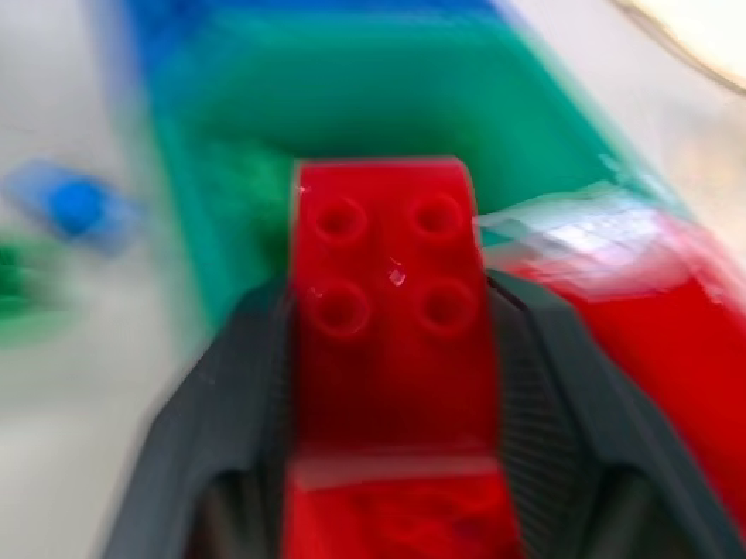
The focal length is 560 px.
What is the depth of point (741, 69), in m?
0.471
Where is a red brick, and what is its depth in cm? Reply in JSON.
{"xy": [390, 314], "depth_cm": 8.3}
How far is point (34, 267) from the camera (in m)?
0.203
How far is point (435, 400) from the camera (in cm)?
7.9
